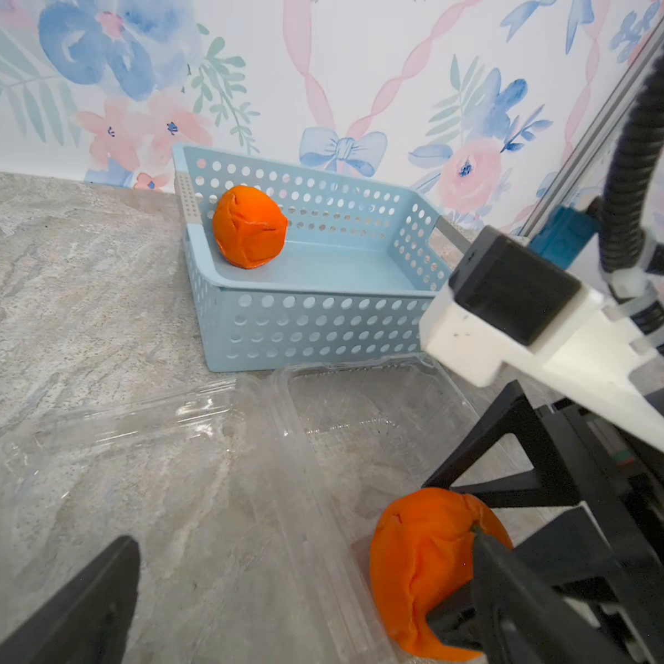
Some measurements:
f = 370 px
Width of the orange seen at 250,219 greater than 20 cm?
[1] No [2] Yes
1
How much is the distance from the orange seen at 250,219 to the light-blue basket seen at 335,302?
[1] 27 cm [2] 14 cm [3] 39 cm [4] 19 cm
2
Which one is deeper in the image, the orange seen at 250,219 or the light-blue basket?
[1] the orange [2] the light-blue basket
1
